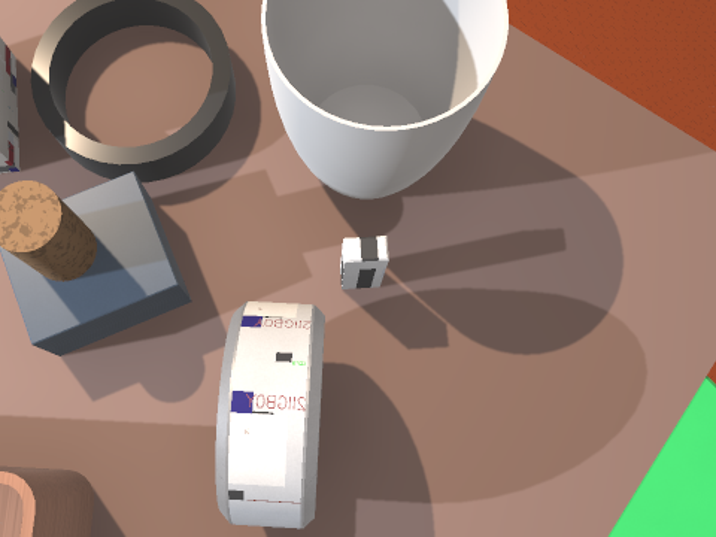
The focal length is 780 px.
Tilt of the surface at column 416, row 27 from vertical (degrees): 8
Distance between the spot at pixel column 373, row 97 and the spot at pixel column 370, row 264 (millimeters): 103
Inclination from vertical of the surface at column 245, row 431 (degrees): 76
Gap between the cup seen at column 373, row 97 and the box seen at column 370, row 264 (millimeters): 22
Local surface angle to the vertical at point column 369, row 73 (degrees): 15
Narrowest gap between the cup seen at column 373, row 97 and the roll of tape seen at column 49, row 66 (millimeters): 30
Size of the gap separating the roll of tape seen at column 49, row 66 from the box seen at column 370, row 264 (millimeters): 85
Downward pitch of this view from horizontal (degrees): 76
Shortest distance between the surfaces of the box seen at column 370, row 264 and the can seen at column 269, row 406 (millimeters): 20
